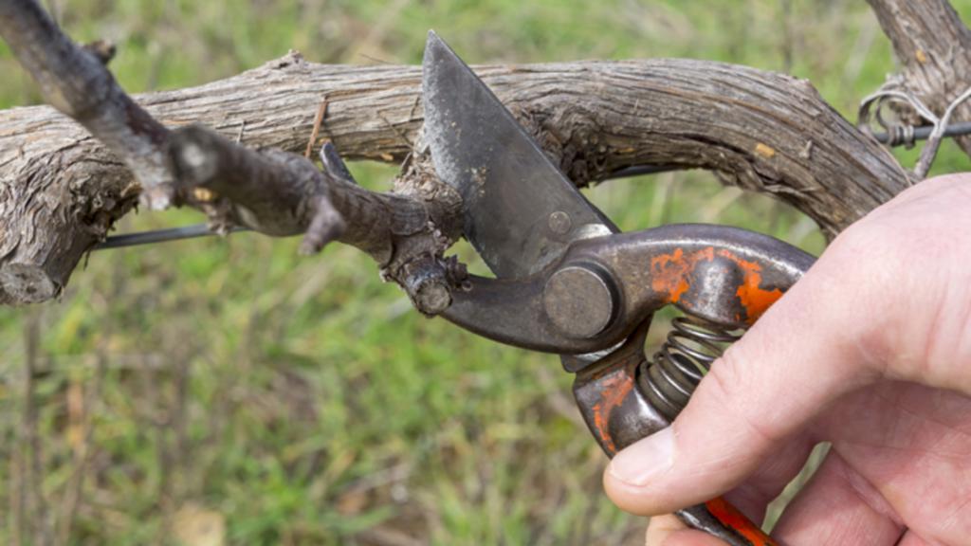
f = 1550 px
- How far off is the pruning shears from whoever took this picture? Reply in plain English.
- The z-distance from the camera to the pruning shears is 0.329 m.
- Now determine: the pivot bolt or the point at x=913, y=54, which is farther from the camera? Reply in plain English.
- Between the pivot bolt and the point at x=913, y=54, the greater distance from the camera belongs to the point at x=913, y=54.
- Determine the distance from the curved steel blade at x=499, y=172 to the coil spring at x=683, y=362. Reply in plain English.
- distance from the curved steel blade at x=499, y=172 to the coil spring at x=683, y=362 is roughly 0.058 m
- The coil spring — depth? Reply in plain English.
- The distance from the camera to the coil spring is 0.341 m.
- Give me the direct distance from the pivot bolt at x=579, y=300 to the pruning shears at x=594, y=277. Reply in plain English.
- The estimated distance from the pruning shears at x=594, y=277 to the pivot bolt at x=579, y=300 is 0.006 m.
